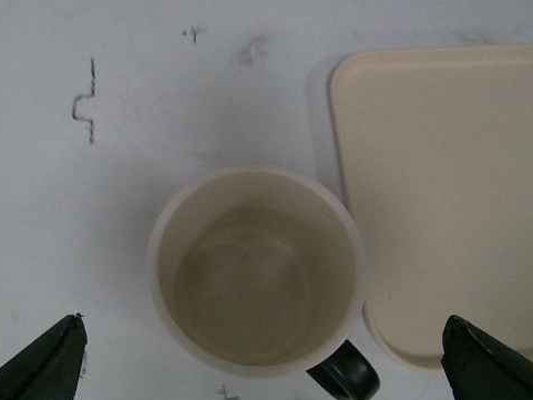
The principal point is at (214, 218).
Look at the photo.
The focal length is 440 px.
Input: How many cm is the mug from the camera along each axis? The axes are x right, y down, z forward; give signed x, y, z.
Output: (2.7, 3.4, 27.7)
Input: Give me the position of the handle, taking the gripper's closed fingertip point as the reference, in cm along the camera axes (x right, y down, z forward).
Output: (5.0, 4.9, 9.5)
